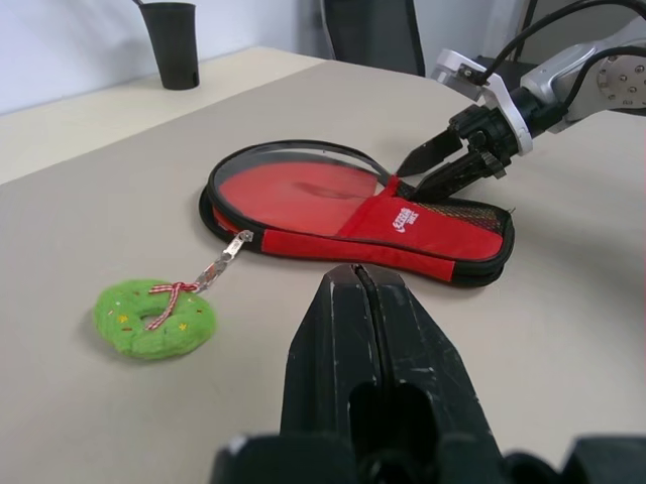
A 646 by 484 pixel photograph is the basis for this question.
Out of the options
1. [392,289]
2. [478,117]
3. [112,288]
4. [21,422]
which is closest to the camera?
[392,289]

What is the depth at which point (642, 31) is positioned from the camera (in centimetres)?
29.4

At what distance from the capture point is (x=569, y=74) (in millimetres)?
320

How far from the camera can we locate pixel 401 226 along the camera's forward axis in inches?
12.87

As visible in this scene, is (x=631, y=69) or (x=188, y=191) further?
(x=188, y=191)

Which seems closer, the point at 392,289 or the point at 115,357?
the point at 392,289

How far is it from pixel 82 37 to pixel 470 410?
2.494ft

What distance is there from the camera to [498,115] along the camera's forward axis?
0.34 m

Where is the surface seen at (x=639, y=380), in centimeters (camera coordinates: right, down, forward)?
(19.0, 8.1, 23.5)

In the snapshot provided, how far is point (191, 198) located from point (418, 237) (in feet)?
0.70

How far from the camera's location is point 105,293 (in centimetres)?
25.9

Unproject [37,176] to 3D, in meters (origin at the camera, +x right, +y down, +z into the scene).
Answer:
(-0.296, -0.071, 0.415)

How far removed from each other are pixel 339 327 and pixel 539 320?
0.25 meters

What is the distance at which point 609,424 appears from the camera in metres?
0.21

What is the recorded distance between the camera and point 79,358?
0.766ft

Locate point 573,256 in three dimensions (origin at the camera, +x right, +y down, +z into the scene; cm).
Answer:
(20.6, 1.0, 32.3)

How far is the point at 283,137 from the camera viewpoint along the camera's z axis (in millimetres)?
502

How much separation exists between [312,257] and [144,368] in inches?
5.37

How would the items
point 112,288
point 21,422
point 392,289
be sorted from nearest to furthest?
1. point 392,289
2. point 21,422
3. point 112,288

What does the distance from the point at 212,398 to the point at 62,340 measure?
106 millimetres

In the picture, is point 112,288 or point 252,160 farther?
point 252,160

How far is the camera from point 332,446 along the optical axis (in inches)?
2.01

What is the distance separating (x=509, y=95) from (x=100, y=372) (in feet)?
1.19
